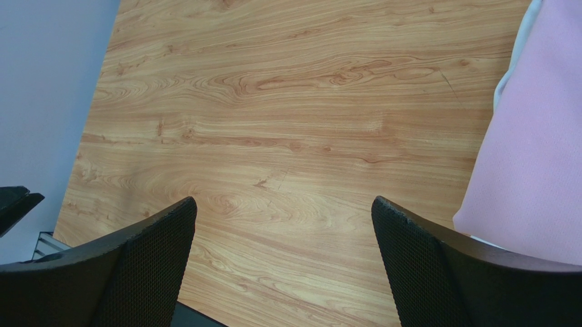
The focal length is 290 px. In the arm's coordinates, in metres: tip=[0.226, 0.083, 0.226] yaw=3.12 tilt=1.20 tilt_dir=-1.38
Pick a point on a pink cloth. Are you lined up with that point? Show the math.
Pink cloth: pixel (520, 212)
Where the gripper would land if lowered straight down: (382, 221)
Offset right in the picture ≈ 0.114 m
Offset up in the picture ≈ -0.004 m
Picture right, in the arm's axes = (cos(yaw), sin(yaw)) = (cos(3.12), sin(3.12)) = (-1.000, 0.022)
Picture up, in the arm's axes = (-sin(yaw), cos(yaw)) = (-0.022, -1.000)
Move = offset right × picture right + offset up × picture up = 0.114 × (-1.000, 0.022) + (-0.004) × (-0.022, -1.000) = (-0.114, 0.007) m
New position = tip + move = (0.226, 0.083) + (-0.114, 0.007) = (0.112, 0.090) m
Length of the move = √((-0.114)² + 0.007²) = 0.114 m
Lined up (within 0.02 m)? 0.114 ≥ 0.02, so no
